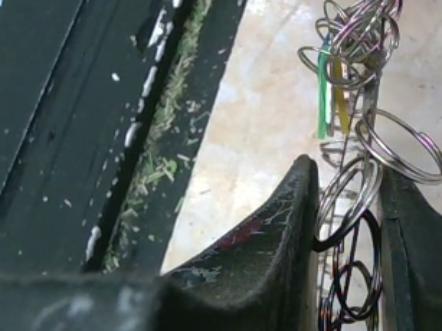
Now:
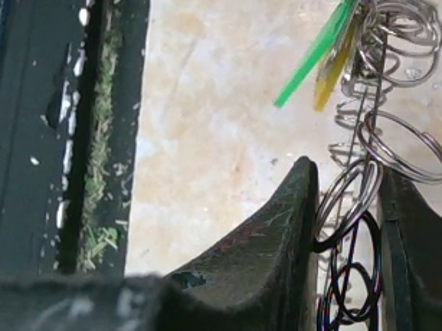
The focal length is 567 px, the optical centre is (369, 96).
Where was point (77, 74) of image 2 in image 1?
[175, 5]
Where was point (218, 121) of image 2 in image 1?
[304, 86]
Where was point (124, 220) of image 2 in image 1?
[186, 156]
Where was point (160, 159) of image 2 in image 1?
[240, 107]
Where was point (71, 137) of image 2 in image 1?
[156, 63]
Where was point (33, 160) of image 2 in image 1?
[114, 75]
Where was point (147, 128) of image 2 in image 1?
[233, 75]
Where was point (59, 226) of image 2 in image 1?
[127, 145]
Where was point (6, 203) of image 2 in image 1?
[78, 110]
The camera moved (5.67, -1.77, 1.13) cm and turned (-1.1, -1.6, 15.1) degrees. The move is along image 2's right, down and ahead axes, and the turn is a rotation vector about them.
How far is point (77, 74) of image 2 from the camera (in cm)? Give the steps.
Match in image 1: (175, 5)
Lens distortion: small
Without the rotation = (175, 5) rotated by (1.1, 1.6, -15.1) degrees = (174, 46)
Disparity in x = 174 − 77 = 97 px
Pixels from centre = 174 − 369 = -195 px
Depth = (focal length × move right − pixels from centre × move ahead) / disparity = (567 × 5.67 − (-195) × 1.13) / 97 = (3214.89 − (-220.35)) / 97 = 3435.24 / 97 = 35.4 cm
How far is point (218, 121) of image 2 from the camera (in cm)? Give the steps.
Match in image 1: (304, 86)
Lens distortion: small
Without the rotation = (304, 86) rotated by (1.1, 1.6, -15.1) degrees = (318, 90)
Disparity in x = 318 − 218 = 100 px
Pixels from centre = 318 − 369 = -51 px
Depth = (focal length × move right − pixels from centre × move ahead) / disparity = (567 × 5.67 − (-51) × 1.13) / 100 = (3214.89 − (-57.63)) / 100 = 3272.52 / 100 = 32.7 cm
